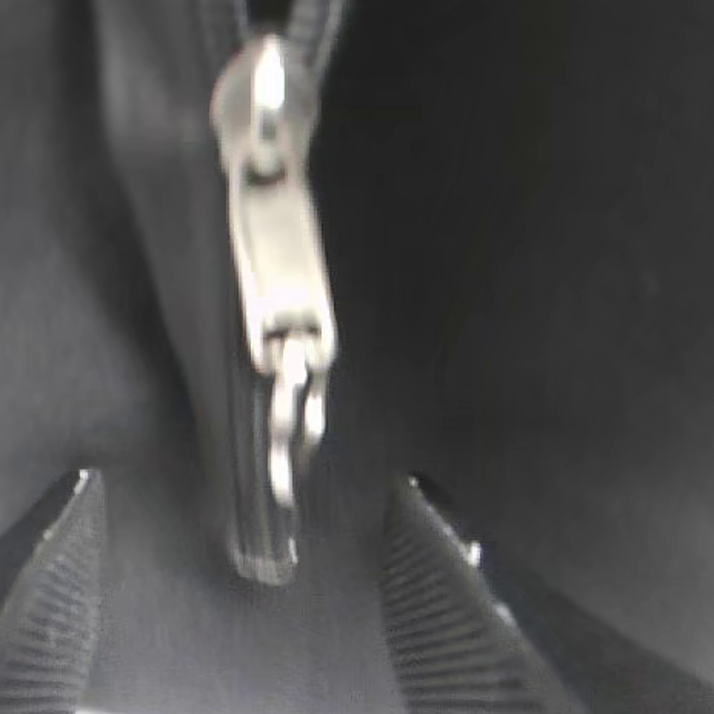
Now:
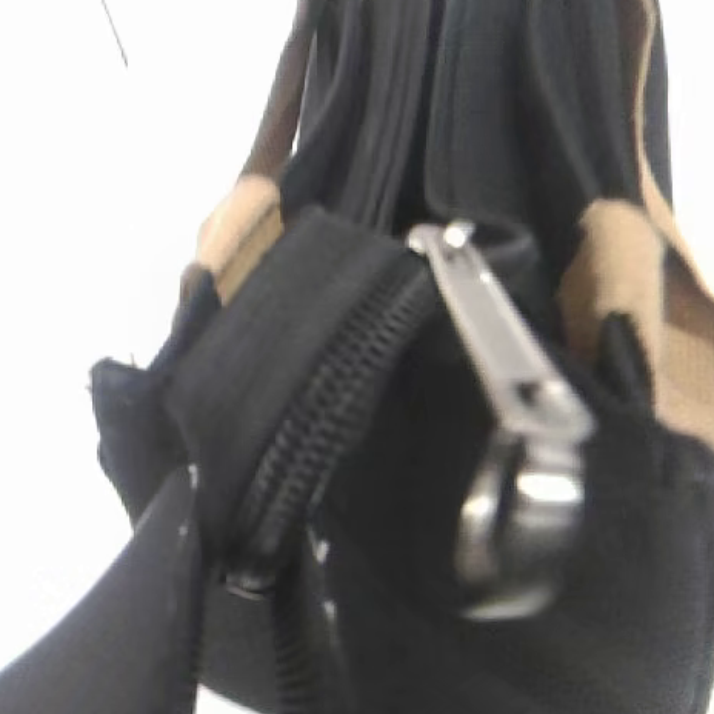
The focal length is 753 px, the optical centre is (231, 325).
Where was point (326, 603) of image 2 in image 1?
on the gripper
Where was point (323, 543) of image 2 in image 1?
on the gripper
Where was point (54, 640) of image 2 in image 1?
on the gripper
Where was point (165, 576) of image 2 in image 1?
on the gripper
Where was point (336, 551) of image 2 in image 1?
on the gripper
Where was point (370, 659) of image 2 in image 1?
on the gripper
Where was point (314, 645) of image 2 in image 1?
on the gripper
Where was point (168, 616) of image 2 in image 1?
on the gripper
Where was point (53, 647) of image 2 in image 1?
on the gripper
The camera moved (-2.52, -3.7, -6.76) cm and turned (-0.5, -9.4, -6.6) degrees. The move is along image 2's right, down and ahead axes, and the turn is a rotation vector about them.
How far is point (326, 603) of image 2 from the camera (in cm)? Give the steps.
Same point in image 1: it moves with the camera, so can't triangulate
Depth: about 8.0 cm
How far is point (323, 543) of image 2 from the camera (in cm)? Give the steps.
Same point in image 1: it moves with the camera, so can't triangulate
Depth: about 9.2 cm
